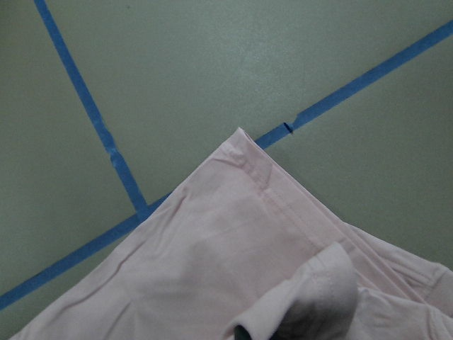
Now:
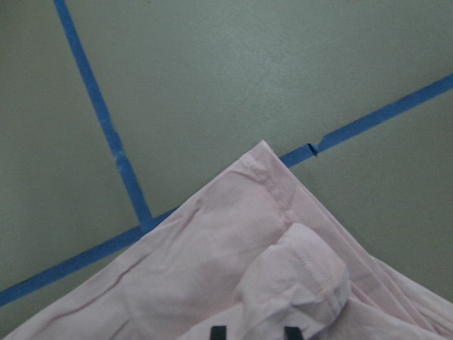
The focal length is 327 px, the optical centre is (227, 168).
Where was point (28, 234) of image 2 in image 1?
[37, 232]
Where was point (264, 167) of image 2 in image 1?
[241, 152]
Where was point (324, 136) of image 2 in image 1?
[298, 114]
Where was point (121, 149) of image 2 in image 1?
[114, 146]
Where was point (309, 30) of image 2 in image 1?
[278, 16]
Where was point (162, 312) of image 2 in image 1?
[160, 290]
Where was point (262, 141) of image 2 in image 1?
[239, 128]
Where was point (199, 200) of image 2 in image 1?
[186, 187]
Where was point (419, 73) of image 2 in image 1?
[385, 46]
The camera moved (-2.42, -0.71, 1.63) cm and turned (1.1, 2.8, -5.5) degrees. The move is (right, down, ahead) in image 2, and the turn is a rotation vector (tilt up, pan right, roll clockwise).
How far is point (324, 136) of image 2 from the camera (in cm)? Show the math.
In image 1: (298, 114)
Lens distortion: small
Corrected for the turn = (298, 114) rotated by (-1.1, -2.8, 5.5) degrees = (286, 127)
Parallax in x = 286 - 324 = -38 px
Pixels from centre = 286 - 227 = 59 px
Depth = (focal length * move right - pixels from centre * move ahead) / parallax = (327 * (-2.42) - 59 * 1.63) / (-38) = (-791.34 - 96.17) / (-38) = -887.51 / (-38) = 23.4 cm
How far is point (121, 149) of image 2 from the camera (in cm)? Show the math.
In image 1: (114, 146)
Lens distortion: small
Corrected for the turn = (114, 146) rotated by (-1.1, -2.8, 5.5) degrees = (98, 140)
Parallax in x = 98 - 121 = -23 px
Pixels from centre = 98 - 227 = -129 px
Depth = (focal length * move right - pixels from centre * move ahead) / parallax = (327 * (-2.42) - (-129) * 1.63) / (-23) = (-791.34 - (-210.27)) / (-23) = -581.07 / (-23) = 25.3 cm
